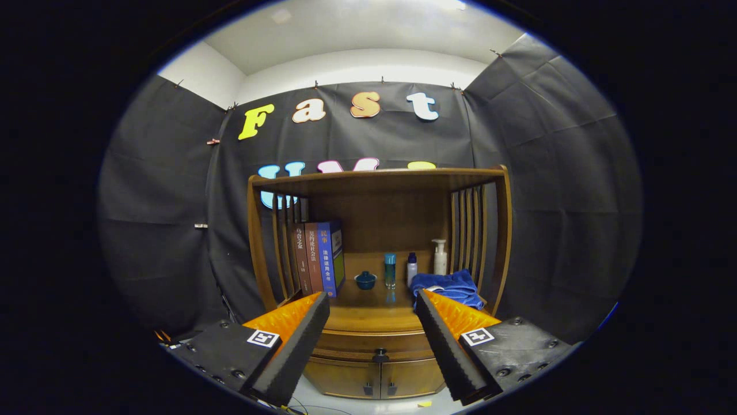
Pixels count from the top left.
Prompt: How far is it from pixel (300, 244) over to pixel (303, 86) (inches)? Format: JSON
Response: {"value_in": 53}

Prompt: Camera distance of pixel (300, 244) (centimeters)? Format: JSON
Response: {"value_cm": 53}

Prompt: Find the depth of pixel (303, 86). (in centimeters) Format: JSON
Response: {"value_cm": 103}

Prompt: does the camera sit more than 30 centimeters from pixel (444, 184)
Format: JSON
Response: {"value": true}

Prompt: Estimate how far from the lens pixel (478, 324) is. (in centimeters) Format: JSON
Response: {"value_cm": 7}

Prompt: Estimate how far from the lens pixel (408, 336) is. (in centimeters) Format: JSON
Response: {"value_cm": 31}

